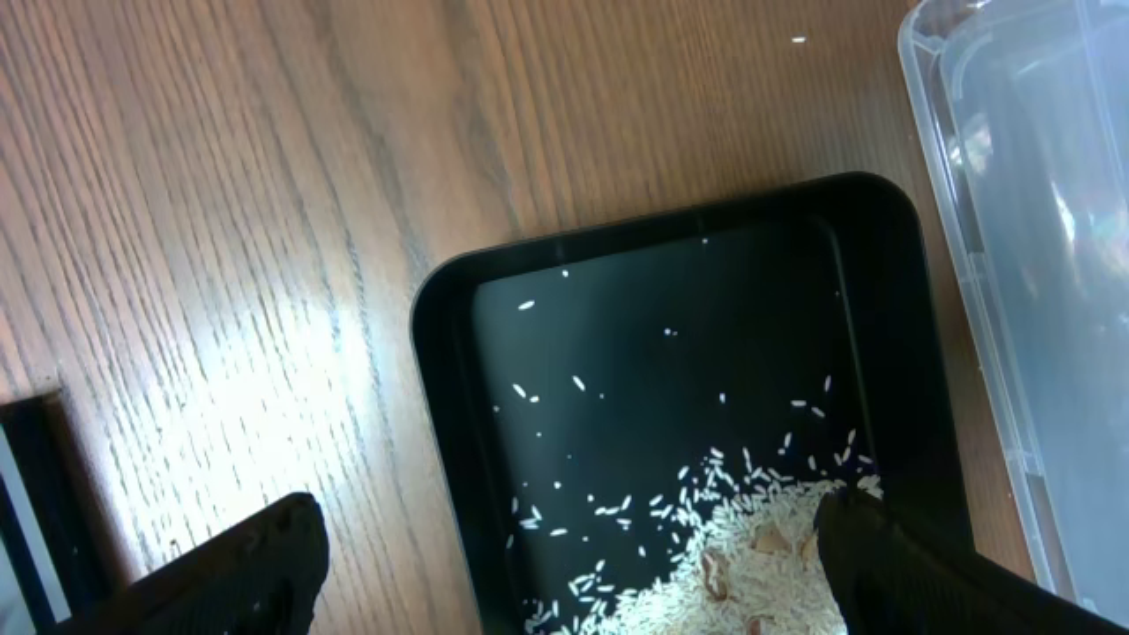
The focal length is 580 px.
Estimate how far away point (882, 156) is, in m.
0.251
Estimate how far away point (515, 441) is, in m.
0.239
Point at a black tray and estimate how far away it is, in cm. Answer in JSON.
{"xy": [782, 276], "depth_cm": 24.6}
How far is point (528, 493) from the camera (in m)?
0.241
